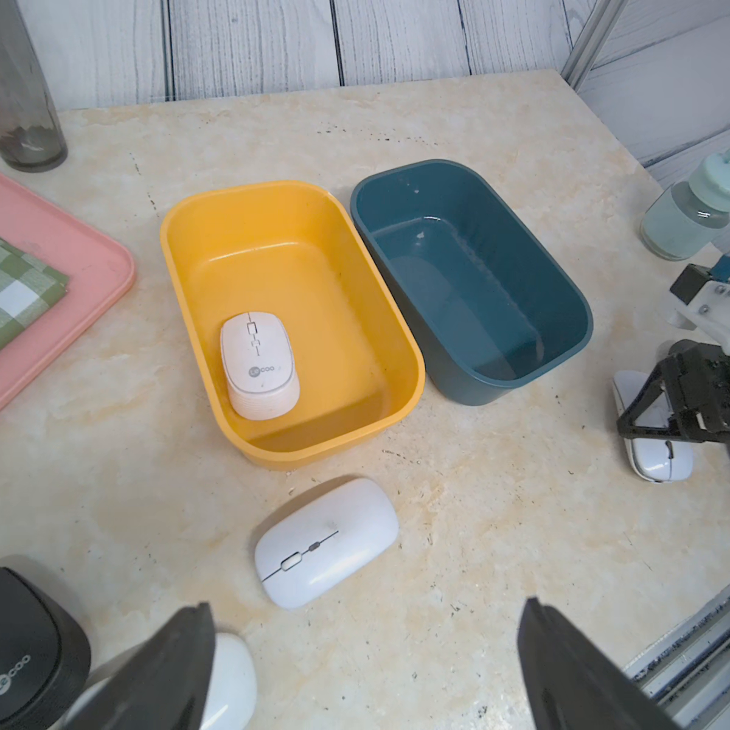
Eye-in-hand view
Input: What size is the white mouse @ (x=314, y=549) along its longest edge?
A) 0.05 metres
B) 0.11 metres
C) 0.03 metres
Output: B
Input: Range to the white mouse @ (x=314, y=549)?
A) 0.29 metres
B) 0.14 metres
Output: A
